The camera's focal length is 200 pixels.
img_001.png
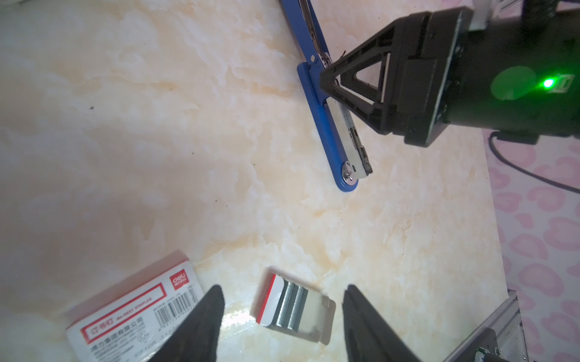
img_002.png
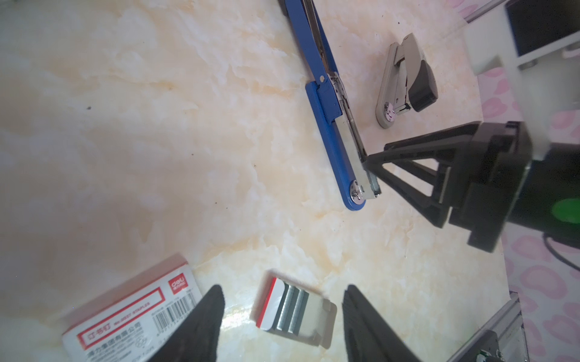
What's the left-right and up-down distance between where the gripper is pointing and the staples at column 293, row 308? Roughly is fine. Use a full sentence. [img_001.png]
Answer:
Pointing the fingers straight at the staples at column 293, row 308 calls for a shift of 12mm right and 98mm down.
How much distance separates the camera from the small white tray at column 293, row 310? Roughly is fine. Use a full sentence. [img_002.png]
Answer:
The estimated depth of the small white tray at column 293, row 310 from the camera is 187mm.
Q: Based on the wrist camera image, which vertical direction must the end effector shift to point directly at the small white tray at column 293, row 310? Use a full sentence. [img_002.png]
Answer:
From the wrist cam's viewpoint, getting the tool on the small white tray at column 293, row 310 means going down.
